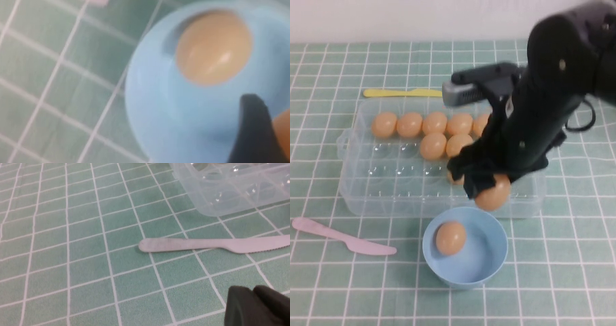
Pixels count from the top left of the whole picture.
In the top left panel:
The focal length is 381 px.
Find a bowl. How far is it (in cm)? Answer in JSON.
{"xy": [161, 122], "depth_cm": 25.6}
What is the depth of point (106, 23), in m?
0.278
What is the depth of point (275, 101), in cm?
25.9
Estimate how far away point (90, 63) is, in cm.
28.3
